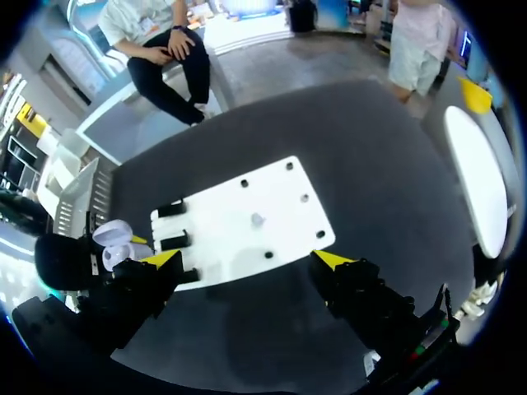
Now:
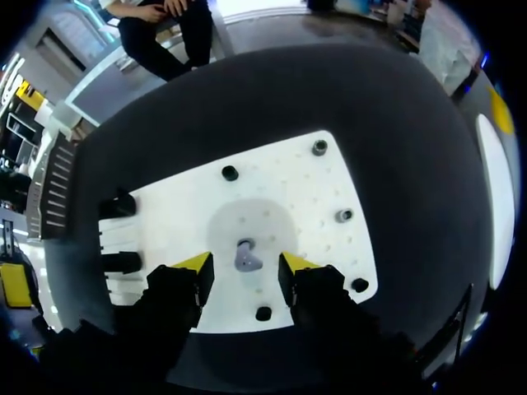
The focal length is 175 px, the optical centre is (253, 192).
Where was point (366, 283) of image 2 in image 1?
[323, 232]
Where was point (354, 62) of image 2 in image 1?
[316, 104]
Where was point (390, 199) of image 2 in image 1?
[335, 188]
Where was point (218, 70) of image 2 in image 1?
[228, 120]
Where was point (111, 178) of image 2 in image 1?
[160, 193]
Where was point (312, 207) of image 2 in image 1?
[288, 196]
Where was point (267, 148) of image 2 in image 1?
[262, 170]
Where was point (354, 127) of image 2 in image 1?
[311, 152]
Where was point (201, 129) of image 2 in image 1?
[224, 161]
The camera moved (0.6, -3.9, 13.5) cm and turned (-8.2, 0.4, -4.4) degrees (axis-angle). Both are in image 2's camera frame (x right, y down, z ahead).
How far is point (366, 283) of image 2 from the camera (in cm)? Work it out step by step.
Same point in image 1: (323, 232)
Lens distortion: too large to triangulate
Depth ≈ 10.0 cm
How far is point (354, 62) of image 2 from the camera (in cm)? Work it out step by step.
Same point in image 1: (316, 104)
Lens distortion: too large to triangulate
Depth ≈ 16.9 cm
